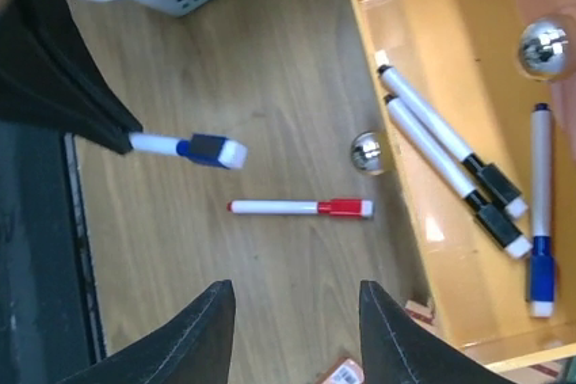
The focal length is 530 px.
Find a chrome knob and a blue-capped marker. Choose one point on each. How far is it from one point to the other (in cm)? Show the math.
Chrome knob: at (549, 48), depth ≈ 17.7 cm
Blue-capped marker: at (540, 265), depth ≈ 26.4 cm
Difference in the image plane ≈ 8.6 cm
Depth difference = 26.4 − 17.7 = 8.7 cm
Distance = √(difference in the image plane² + depth difference²) = √(8.6² + 8.7²) = 12.2 cm
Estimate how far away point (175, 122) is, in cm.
44.1
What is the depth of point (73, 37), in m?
0.237
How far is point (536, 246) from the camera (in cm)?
26.8
